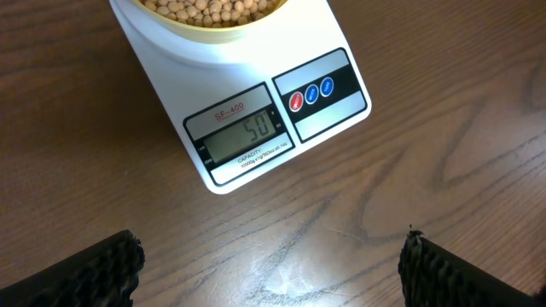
The Euclidean distance from point (142, 156) to the scale near (247, 94) measures 3.6 inches.
Looking at the scale near (247, 94) and point (371, 166), the camera sits closer to the scale near (247, 94).
The distance from the camera to point (142, 156) is 8.1 inches.
Out of point (490, 129) and point (172, 180), the one further from the camera is point (490, 129).
Point (103, 67) appears at a camera distance of 8.0 inches.
Judging by eye, point (412, 157) is 10.1 inches from the camera.
The scene depth at point (329, 260) is 9.2 inches.
